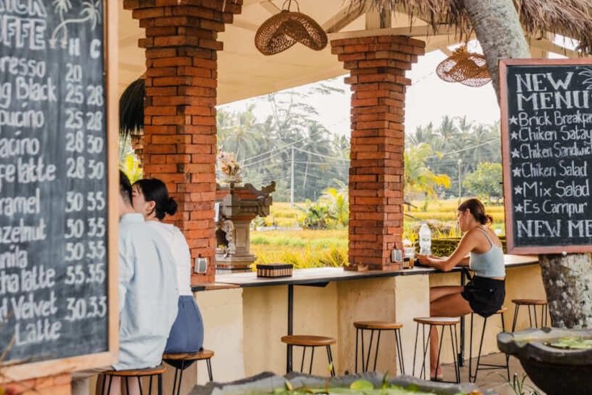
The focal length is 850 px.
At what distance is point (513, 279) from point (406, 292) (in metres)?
2.59

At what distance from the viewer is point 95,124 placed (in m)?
2.94

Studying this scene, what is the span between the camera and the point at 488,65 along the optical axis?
4643 mm

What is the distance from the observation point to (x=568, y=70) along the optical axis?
4.62 metres

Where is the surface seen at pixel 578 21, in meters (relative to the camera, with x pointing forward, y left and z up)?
(7.32, -2.43, 1.51)

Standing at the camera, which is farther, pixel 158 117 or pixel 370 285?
pixel 370 285

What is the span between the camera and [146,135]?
5.57 m

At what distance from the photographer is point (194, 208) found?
5.47 metres

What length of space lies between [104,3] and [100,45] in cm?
14

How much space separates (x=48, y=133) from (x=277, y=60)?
585cm

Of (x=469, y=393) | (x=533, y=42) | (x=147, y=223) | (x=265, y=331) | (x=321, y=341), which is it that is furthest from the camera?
(x=533, y=42)

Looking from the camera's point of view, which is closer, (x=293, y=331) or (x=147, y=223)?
(x=147, y=223)

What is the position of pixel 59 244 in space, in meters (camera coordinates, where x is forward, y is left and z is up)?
(2.83, 0.78, -0.16)

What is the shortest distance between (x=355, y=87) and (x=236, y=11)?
5.45ft

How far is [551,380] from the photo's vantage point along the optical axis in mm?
3557

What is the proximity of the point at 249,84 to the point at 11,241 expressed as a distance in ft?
21.8

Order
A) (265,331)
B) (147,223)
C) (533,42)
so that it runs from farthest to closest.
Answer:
(533,42)
(265,331)
(147,223)

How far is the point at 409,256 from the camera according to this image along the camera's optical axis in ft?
23.6

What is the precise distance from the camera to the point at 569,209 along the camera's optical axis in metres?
4.55

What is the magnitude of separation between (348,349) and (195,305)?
2580mm

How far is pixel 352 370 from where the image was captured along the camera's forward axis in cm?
693

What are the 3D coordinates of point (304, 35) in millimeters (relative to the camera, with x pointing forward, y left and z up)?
(6203, -63, 1176)

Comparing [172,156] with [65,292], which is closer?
[65,292]
